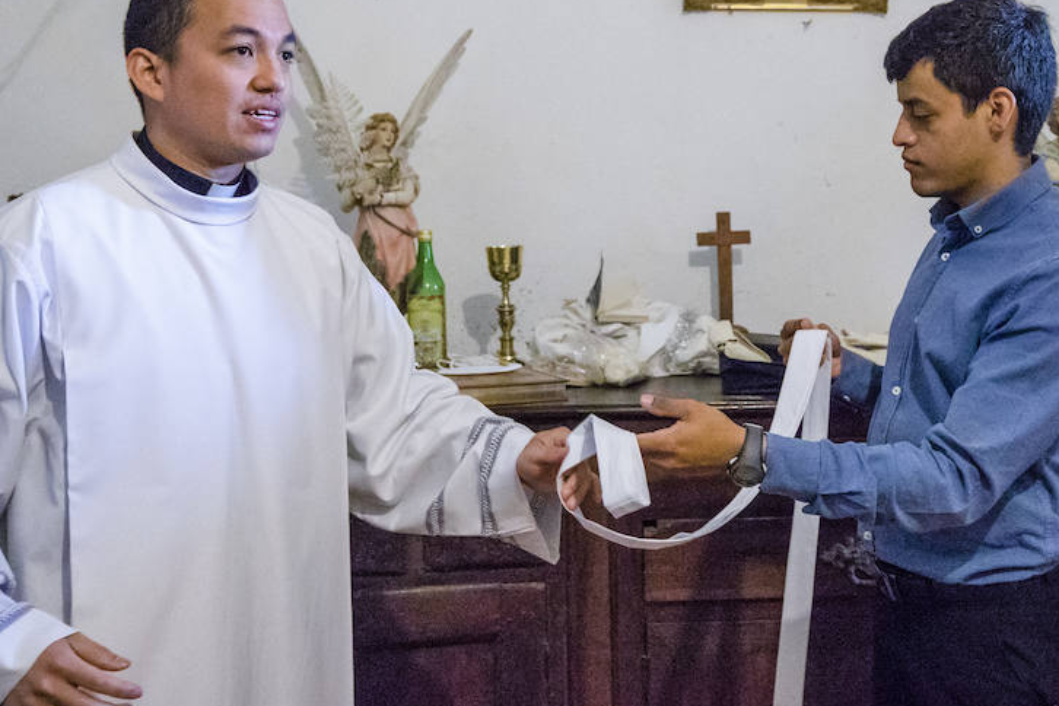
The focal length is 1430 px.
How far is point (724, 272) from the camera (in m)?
4.059
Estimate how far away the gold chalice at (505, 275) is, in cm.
377.5
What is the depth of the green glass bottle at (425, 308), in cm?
365.4
